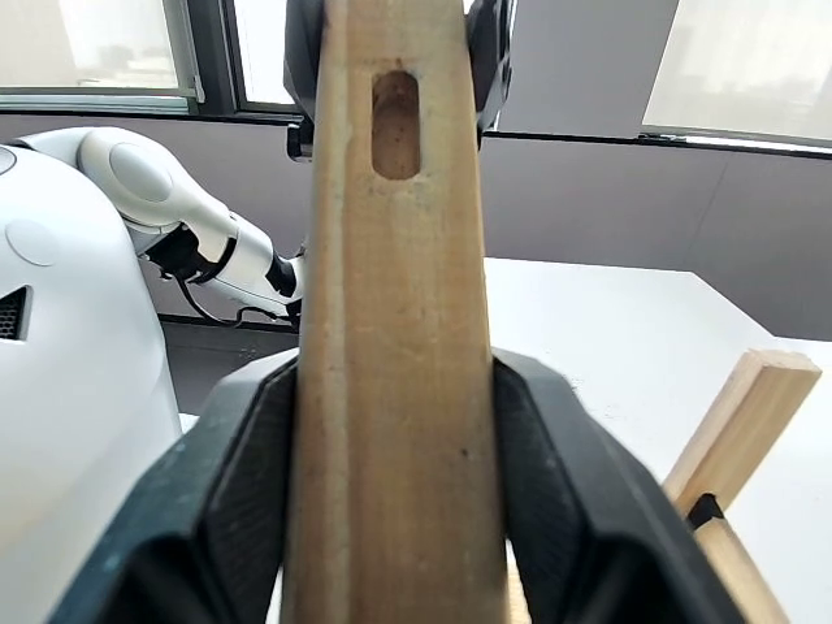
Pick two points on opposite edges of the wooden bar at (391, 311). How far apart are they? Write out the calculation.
Physical size ≈ 4.0 cm
Edge pixels: (304, 311), (485, 311)
Size in the image = 485 − 304 = 181 px
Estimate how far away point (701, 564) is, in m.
0.05
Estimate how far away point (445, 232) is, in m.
0.09
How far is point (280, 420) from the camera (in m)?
0.07
